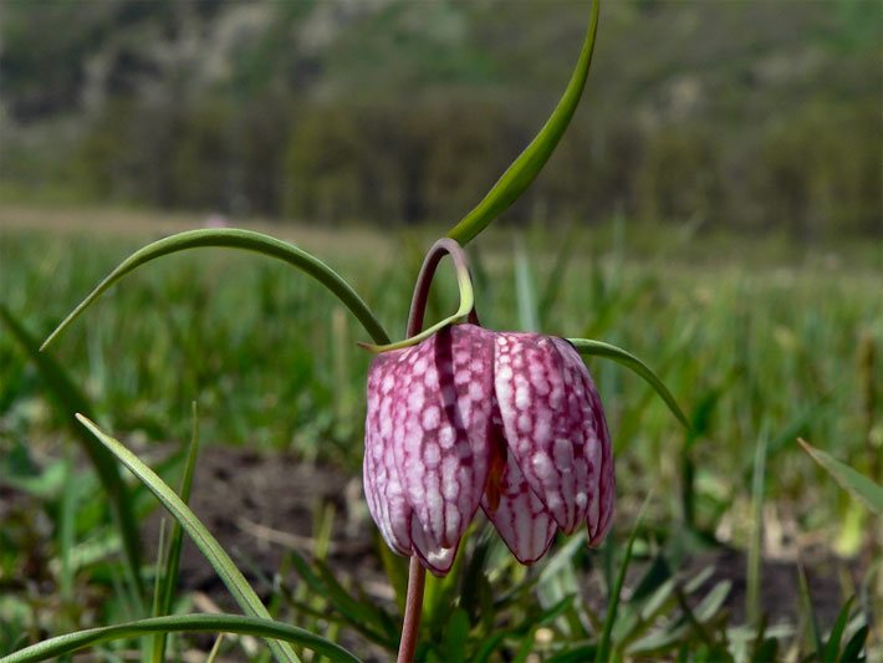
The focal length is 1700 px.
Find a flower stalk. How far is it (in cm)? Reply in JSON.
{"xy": [411, 335], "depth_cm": 27.4}
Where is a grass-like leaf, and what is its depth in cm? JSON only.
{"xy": [246, 245], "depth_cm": 27.0}
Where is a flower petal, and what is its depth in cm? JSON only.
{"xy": [445, 429], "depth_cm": 25.7}
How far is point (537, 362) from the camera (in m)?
0.259
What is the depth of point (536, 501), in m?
0.266
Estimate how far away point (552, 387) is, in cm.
25.8
